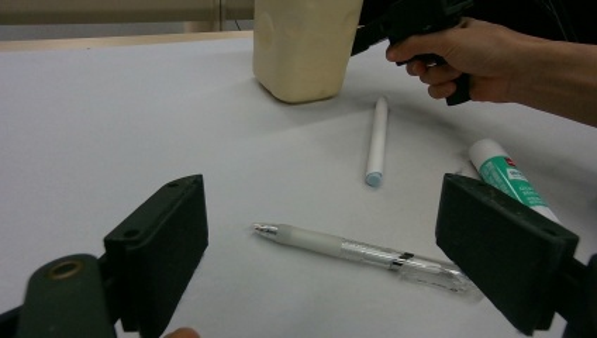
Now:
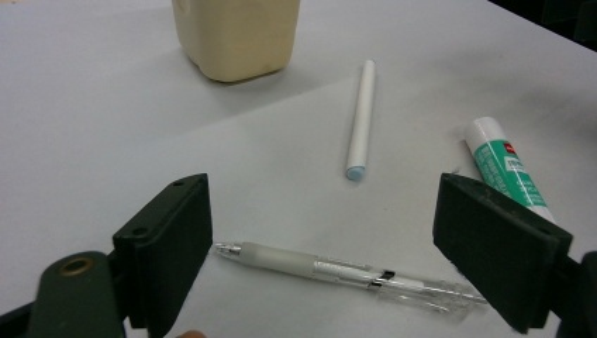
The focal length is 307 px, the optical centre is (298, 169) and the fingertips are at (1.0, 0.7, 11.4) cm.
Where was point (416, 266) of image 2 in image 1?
[432, 255]
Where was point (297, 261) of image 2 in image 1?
[327, 241]
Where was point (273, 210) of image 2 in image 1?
[304, 204]
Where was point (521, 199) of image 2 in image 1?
[525, 201]
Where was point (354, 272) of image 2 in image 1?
[377, 253]
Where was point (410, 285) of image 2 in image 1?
[428, 266]
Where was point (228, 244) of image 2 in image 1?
[267, 224]
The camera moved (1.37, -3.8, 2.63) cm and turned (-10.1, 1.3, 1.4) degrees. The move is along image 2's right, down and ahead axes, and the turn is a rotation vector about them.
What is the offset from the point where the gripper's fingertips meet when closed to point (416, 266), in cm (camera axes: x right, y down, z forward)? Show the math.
Same point in image 1: (432, 255)
Lens distortion: small
Corrected for the turn = (432, 255) rotated by (10.1, -1.3, -1.4) degrees = (421, 195)
Shift in y = 195 - 266 = -71 px
Pixels from centre = 195 - 169 = 26 px
Depth = (focal length * move down - pixels from centre * move ahead) / shift = (307 * (-3.8) - 26 * 2.63) / (-71) = (-1166.6 - 68.38) / (-71) = -1234.98 / (-71) = 17.4 cm
Right of the camera = (x - centre x) * depth / focal length = (416 - 298) * 17.4 / 307 = 6.7 cm
Down from the camera = (y - centre y) * depth / focal length = (266 - 169) * 17.4 / 307 = 5.5 cm
From the fingertips = (right, down, depth) - fingertips = (6.7, 5.5, 17.4) - (1.0, 0.7, 11.4) = (5.7, 4.8, 6.0) cm
Between the fingers? no
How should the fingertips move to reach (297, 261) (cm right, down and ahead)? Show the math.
Same point in image 1: (327, 241)
Lens distortion: small
Corrected for the turn = (327, 241) rotated by (10.1, -1.3, -1.4) degrees = (320, 185)
Shift in y = 185 - 261 = -76 px
Pixels from centre = 185 - 169 = 16 px
Depth = (focal length * move down - pixels from centre * move ahead) / shift = (307 * (-3.8) - 16 * 2.63) / (-76) = (-1166.6 - 42.08) / (-76) = -1208.68 / (-76) = 15.9 cm
Right of the camera = (x - centre x) * depth / focal length = (297 - 298) * 15.9 / 307 = -0.1 cm
Down from the camera = (y - centre y) * depth / focal length = (261 - 169) * 15.9 / 307 = 4.8 cm
From the fingertips = (right, down, depth) - fingertips = (-0.1, 4.8, 15.9) - (1.0, 0.7, 11.4) = (-1.1, 4.1, 4.5) cm
Between the fingers? no
